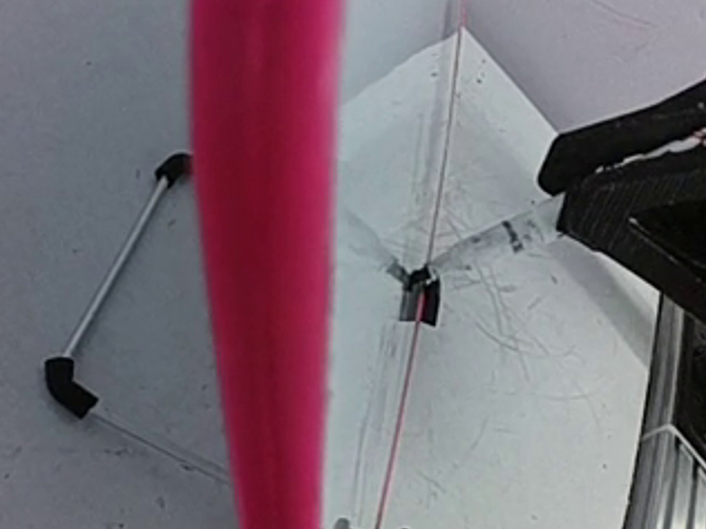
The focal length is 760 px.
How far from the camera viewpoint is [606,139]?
17.9 cm

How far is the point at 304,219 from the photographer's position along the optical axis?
0.147 feet

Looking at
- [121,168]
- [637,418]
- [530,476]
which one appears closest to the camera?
[121,168]

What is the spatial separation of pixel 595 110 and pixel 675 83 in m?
0.092

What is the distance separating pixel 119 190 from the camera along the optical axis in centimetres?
34.7

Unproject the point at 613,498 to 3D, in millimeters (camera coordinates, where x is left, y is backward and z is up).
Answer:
(-180, -488, -162)

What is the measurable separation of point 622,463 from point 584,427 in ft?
0.153

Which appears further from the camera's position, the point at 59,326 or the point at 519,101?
the point at 519,101

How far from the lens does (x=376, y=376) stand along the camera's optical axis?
0.400 meters

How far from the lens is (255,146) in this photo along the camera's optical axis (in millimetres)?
42

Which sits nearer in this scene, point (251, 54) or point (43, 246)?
point (251, 54)

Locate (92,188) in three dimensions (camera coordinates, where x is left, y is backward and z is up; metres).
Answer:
(0.121, -0.337, 0.035)

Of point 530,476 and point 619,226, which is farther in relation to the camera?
point 530,476

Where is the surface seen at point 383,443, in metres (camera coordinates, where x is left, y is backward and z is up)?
(-0.016, -0.377, -0.090)

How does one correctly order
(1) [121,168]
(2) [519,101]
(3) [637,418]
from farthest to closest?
(2) [519,101] → (3) [637,418] → (1) [121,168]

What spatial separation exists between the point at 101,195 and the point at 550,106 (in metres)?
0.568

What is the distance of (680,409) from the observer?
0.599m

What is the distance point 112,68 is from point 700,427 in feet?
1.762

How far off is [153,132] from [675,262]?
0.913 feet

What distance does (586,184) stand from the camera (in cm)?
17.5

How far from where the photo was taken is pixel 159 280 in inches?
13.30

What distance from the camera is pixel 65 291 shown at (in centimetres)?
30.1
